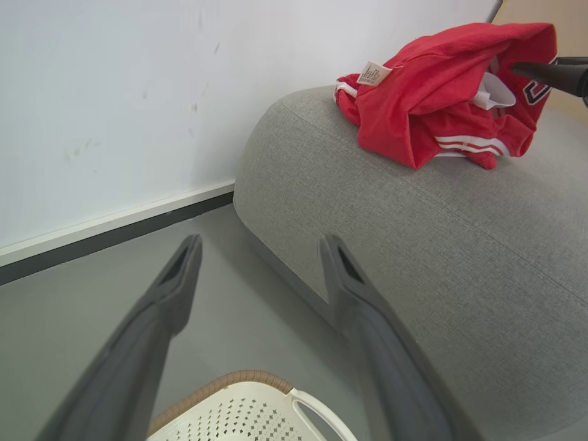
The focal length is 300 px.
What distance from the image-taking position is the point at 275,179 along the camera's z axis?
1.501 ft

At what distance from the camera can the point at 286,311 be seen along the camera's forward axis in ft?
1.837

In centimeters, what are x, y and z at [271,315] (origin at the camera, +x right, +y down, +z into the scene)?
(-4.2, 17.7, 54.5)

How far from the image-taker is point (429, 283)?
0.352m

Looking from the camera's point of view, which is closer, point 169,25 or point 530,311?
point 530,311

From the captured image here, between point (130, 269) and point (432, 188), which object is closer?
point (432, 188)

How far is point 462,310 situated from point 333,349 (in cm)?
26.0

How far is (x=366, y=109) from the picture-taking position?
0.367 m

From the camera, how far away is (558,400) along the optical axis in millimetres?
308

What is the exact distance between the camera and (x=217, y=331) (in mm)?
489

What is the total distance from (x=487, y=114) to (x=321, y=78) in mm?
460

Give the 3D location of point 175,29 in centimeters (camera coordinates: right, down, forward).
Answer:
(-16.9, -27.6, 41.3)

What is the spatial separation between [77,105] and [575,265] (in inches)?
24.09

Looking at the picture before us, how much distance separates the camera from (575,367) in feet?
0.975

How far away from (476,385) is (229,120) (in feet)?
1.863

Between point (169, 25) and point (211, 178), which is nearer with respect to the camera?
point (169, 25)

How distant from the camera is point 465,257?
0.335 metres
